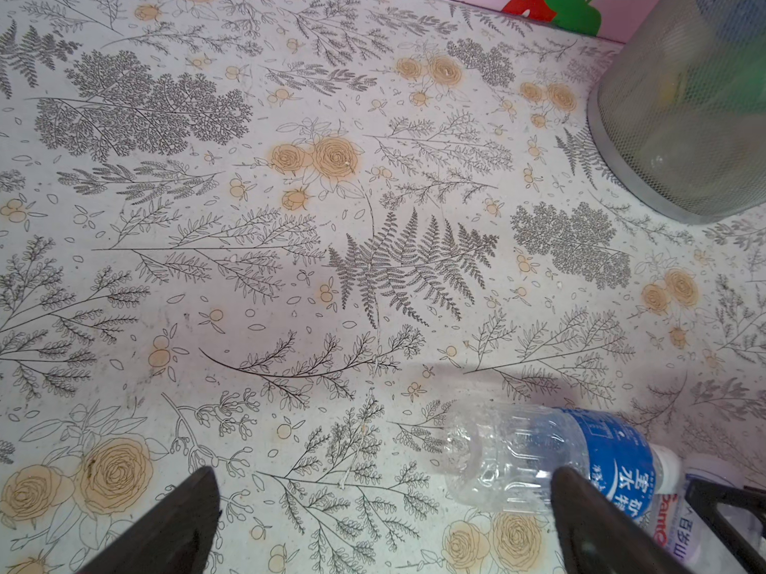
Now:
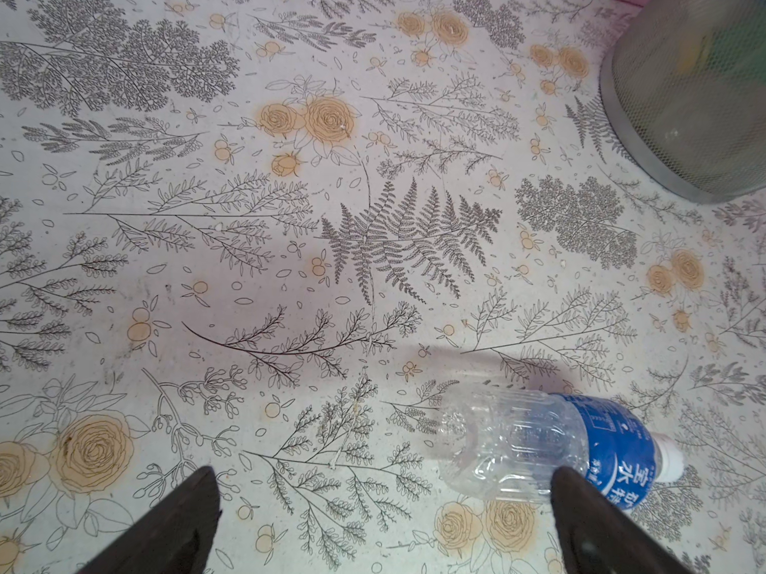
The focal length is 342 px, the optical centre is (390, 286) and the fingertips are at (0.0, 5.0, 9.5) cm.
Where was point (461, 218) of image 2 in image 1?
[460, 244]
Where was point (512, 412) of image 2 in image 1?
[513, 421]
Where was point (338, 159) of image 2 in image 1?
[343, 192]
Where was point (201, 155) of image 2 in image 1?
[218, 193]
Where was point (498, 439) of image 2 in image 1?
[501, 447]
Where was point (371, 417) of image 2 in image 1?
[378, 437]
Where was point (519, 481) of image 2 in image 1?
[524, 490]
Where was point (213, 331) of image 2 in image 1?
[228, 357]
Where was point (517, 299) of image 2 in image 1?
[516, 320]
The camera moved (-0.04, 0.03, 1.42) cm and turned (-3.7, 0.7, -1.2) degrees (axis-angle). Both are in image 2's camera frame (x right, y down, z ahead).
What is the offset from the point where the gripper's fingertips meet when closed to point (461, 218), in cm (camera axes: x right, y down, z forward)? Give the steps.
Same point in image 1: (460, 244)
Lens distortion: small
Corrected for the turn = (460, 244) rotated by (3.7, -0.7, 1.2) degrees = (457, 223)
Parallax in y = 223 - 218 = 5 px, too small to triangulate
Depth ~ 28.6 cm
Right of the camera ~ 6.0 cm
Down from the camera ~ -5.4 cm
From the fingertips = (right, down, depth) - fingertips = (6.0, -5.4, 28.6) - (0.0, 5.0, 9.5) = (6.0, -10.4, 19.1) cm
If I closed now, would that point be between the fingertips? no
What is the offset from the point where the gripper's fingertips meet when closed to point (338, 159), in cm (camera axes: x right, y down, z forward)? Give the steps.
Same point in image 1: (343, 192)
Lens distortion: small
Corrected for the turn = (343, 192) rotated by (3.7, -0.7, 1.2) degrees = (340, 167)
Parallax in y = 167 - 159 = 8 px, too small to triangulate
Depth ~ 27.5 cm
Right of the camera ~ -4.2 cm
Down from the camera ~ -9.6 cm
From the fingertips = (right, down, depth) - fingertips = (-4.2, -9.6, 27.5) - (0.0, 5.0, 9.5) = (-4.2, -14.6, 18.0) cm
If I closed now, would that point be between the fingertips? no
